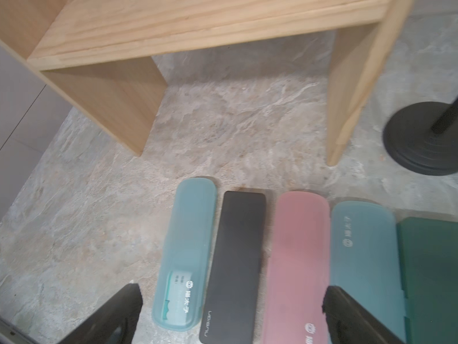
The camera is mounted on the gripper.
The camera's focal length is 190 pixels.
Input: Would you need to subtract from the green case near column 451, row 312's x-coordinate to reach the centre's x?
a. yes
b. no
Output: a
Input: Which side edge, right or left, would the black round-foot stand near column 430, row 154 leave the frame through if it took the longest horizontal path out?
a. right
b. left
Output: b
